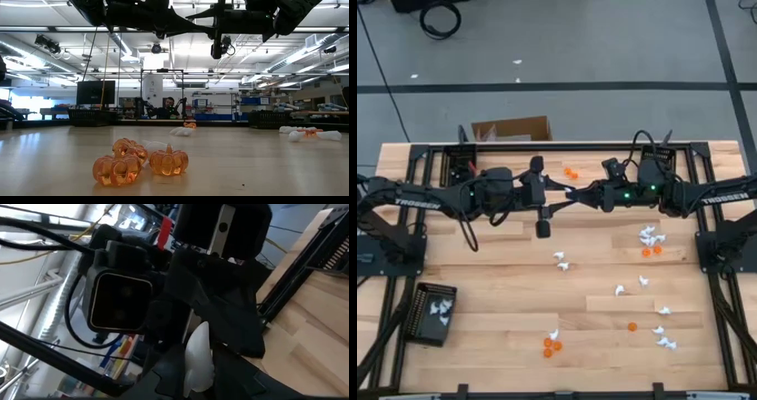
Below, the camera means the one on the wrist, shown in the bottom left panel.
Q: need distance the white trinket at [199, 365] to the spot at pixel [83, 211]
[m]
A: Around 4.320 m.
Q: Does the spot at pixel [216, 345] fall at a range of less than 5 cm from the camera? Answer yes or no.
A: No.
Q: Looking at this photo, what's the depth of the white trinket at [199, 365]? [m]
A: 0.094 m.
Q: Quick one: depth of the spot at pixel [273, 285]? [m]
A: 0.644 m or so.
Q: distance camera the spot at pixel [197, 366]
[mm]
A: It's 94 mm away.
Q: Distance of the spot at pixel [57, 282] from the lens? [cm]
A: The depth is 405.6 cm.
